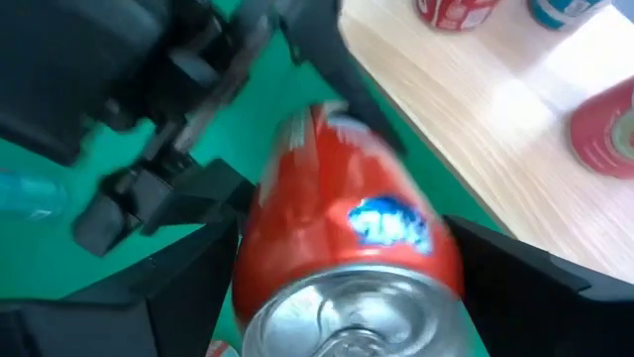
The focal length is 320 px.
If the silver lid gets picked up only if it is not farther from the camera than the red Coca-Cola can seen at column 457, row 15, does the silver lid get picked up? -> yes
Which side of the red Fanta can seen at column 349, row 273 needs a block so the red Coca-Cola can seen at column 457, row 15 can't slide sideways into it, left or right, from the camera's view? -> right
If the wrist camera rolled 180 degrees about its lens axis, on which side of the red Coca-Cola can seen at column 457, row 15 would the red Fanta can seen at column 349, row 273 appear, right or left? -> right
Would a student be correct in claiming the camera is closer to the red Coca-Cola can seen at column 457, row 15 than to the silver lid? -> no
After turning the picture upside down, would the red Fanta can seen at column 349, row 273 end up nearer the bottom edge than the red Coca-Cola can seen at column 457, row 15? -> no
